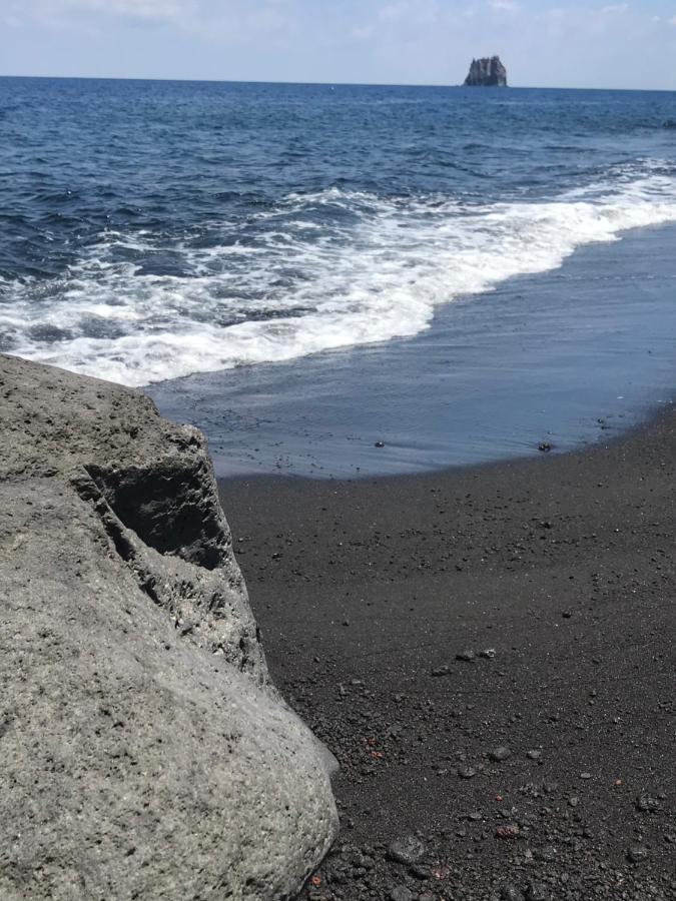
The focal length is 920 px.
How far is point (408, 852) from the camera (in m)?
3.312
